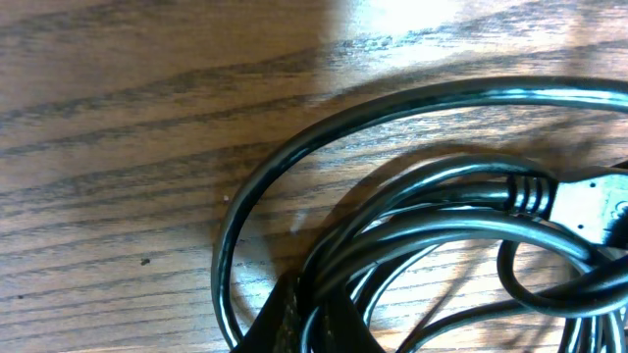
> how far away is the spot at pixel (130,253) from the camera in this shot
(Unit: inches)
3.4 in
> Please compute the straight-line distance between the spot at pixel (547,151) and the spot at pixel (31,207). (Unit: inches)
5.2 in
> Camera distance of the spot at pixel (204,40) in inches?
2.5 in
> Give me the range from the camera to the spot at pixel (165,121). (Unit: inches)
2.8 in
